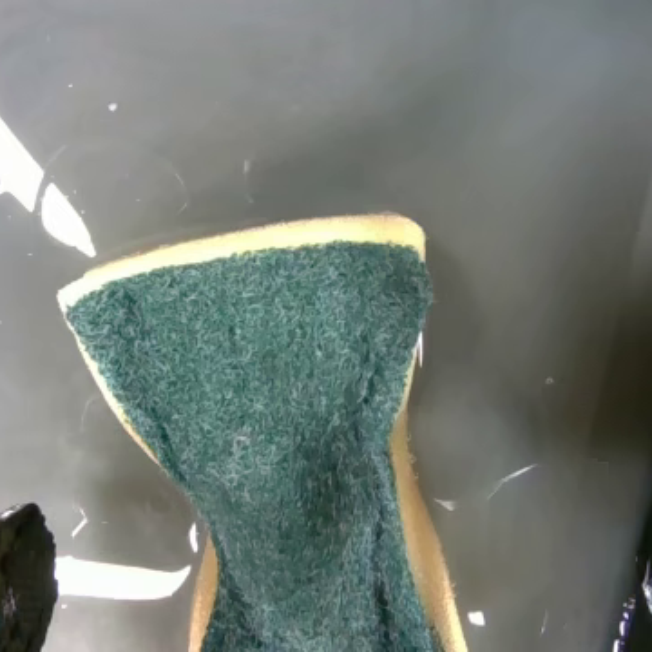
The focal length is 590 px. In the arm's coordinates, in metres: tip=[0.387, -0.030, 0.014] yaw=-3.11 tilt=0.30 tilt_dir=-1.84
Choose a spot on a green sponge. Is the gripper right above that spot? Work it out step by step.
Green sponge: at (283, 453)
Where the gripper would land: (341, 535)
Error right in the picture ≈ -0.008 m
Error up in the picture ≈ 0.016 m
Picture right, in the arm's axes = (cos(yaw), sin(yaw)) = (cos(-3.11), sin(-3.11)) = (-1.000, -0.032)
Picture up, in the arm's axes = (-sin(yaw), cos(yaw)) = (0.032, -1.000)
Move = error right × picture right + error up × picture up = -0.008 × (-1.000, -0.032) + 0.016 × (0.032, -1.000) = (0.009, -0.016) m
Target = tip + move = (0.387, -0.030) + (0.009, -0.016) = (0.396, -0.046) m
Length of the move = √(0.009² + (-0.016)²) = 0.018 m
Lined up (within 0.02 m)? 0.018 < 0.02, so yes
